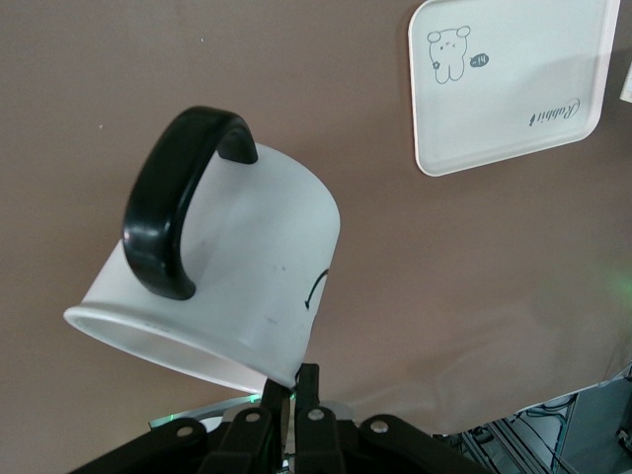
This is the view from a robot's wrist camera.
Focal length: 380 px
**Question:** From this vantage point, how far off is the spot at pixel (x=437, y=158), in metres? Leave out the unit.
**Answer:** 0.538

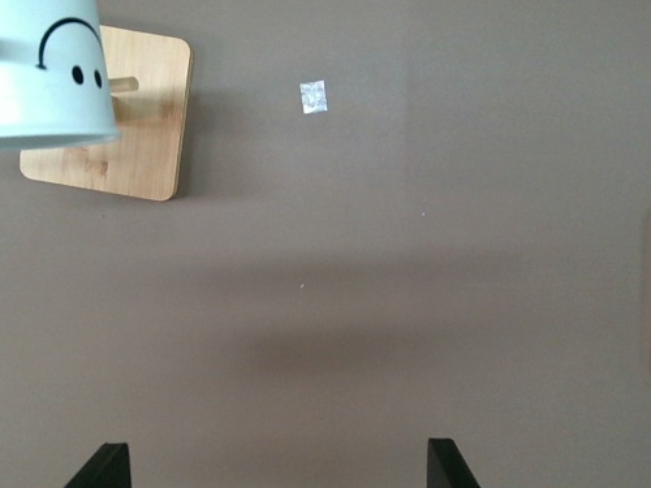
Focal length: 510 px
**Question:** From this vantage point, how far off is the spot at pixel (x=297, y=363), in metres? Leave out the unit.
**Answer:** 0.549

